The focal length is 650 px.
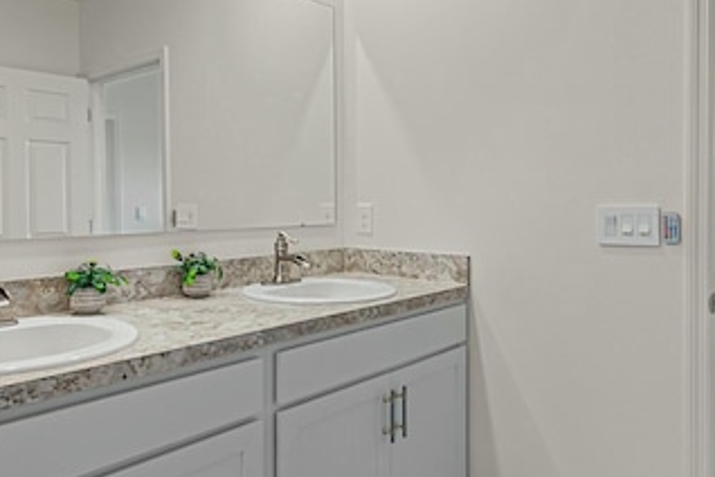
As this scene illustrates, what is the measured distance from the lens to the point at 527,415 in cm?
215

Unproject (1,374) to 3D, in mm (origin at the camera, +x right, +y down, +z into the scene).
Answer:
(-598, 226, 1092)

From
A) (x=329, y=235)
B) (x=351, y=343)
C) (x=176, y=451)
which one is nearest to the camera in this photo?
(x=176, y=451)

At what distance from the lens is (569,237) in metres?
2.03

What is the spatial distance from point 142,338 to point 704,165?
1.51 m

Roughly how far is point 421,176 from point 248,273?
71 cm

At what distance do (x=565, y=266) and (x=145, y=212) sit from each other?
1.30 metres

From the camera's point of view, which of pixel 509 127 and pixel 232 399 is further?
pixel 509 127

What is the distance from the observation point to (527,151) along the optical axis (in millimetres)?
2098

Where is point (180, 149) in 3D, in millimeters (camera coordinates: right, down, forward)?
(-561, -284, 2036)

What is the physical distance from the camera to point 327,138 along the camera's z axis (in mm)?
2496

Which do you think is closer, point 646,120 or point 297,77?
point 646,120

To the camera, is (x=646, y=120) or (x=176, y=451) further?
(x=646, y=120)

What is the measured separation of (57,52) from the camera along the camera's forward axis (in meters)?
1.71

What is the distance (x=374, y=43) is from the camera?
2464 mm

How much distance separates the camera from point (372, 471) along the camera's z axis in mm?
1841

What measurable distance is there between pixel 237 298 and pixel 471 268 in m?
0.81

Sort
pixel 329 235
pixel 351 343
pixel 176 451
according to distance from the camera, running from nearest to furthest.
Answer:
pixel 176 451 < pixel 351 343 < pixel 329 235

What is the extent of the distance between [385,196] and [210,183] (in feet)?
2.24

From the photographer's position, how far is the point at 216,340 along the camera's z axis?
1.39 metres

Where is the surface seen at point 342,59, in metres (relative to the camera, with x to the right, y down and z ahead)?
(-0.06, -0.71, 2.55)

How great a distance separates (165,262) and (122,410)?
83 cm

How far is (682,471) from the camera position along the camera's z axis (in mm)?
1858
